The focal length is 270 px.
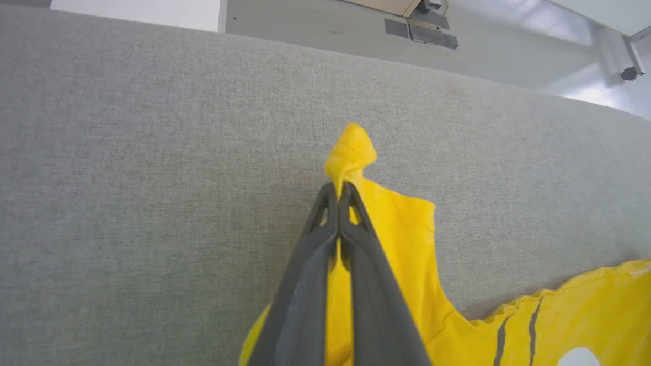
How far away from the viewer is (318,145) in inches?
6.79

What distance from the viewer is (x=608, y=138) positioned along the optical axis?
29.8 centimetres

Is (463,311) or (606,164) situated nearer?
(463,311)

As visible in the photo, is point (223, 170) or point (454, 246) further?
point (454, 246)

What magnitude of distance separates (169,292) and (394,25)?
0.788m

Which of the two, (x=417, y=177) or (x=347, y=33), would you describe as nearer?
(x=417, y=177)

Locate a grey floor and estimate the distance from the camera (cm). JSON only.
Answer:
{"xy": [318, 31], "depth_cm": 62.8}

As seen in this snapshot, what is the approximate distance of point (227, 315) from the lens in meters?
0.136

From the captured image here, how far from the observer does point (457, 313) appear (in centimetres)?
16.7

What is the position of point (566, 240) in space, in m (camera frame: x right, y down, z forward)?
(0.208, 0.050, 0.224)

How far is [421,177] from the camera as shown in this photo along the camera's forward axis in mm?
191

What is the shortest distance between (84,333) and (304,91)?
0.173m

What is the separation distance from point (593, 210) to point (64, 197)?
15.98 inches

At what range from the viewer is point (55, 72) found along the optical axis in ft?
0.453

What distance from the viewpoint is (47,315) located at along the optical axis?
115 mm

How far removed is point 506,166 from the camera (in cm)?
22.3

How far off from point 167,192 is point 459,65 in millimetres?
843

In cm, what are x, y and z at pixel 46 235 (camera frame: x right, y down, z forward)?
(-13.0, 2.5, 12.1)
